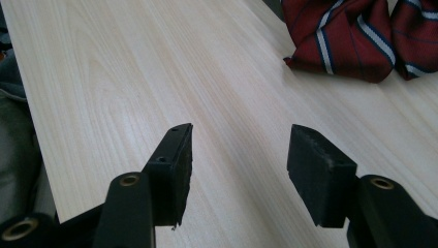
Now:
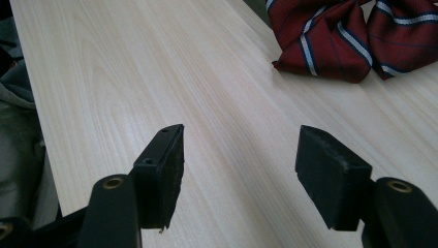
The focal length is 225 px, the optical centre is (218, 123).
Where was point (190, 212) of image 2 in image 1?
[195, 219]
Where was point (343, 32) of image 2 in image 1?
[364, 27]
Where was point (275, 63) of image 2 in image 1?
[287, 60]
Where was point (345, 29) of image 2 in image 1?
[366, 23]
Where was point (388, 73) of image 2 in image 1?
[413, 74]
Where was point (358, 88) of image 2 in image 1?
[377, 88]
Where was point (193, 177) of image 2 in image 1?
[198, 182]
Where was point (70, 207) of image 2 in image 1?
[68, 212]
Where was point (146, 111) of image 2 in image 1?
[146, 109]
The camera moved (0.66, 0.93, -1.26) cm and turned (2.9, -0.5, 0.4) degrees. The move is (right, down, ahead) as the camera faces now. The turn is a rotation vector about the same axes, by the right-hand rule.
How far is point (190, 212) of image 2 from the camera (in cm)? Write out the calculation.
Same point in image 1: (195, 219)
Lens distortion: small
Corrected for the turn = (195, 219) rotated by (-2.9, 0.5, -0.4) degrees = (197, 233)
Parallax in y = 233 - 212 = 21 px
Pixels from centre = 233 - 123 = 110 px
Depth = (focal length * move down - pixels from centre * move ahead) / parallax = (225 * 0.93 - 110 * (-1.26)) / 21 = (209.25 - (-138.6)) / 21 = 347.85 / 21 = 16.6 cm
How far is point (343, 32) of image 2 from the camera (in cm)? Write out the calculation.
Same point in image 1: (364, 27)
Lens distortion: small
Corrected for the turn = (364, 27) rotated by (-2.9, 0.5, -0.4) degrees = (363, 39)
Parallax in x = 363 - 343 = 20 px
Pixels from centre = 363 - 218 = 145 px
Depth = (focal length * move right - pixels from centre * move ahead) / parallax = (225 * 0.66 - 145 * (-1.26)) / 20 = (148.5 - (-182.7)) / 20 = 331.2 / 20 = 16.6 cm
